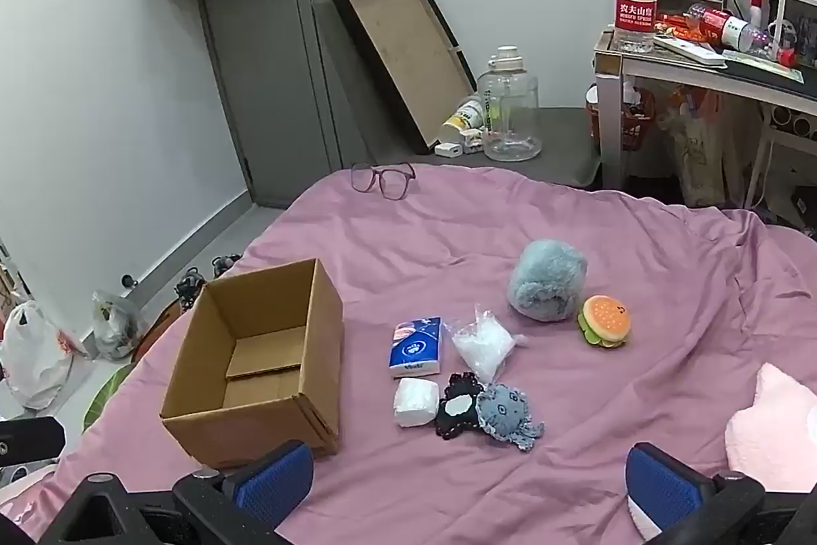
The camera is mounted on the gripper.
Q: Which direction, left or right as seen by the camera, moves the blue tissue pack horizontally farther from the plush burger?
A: left
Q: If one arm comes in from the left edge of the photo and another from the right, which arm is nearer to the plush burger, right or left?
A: right
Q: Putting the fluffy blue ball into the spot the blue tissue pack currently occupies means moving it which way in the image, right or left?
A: left
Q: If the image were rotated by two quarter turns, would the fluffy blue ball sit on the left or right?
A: left
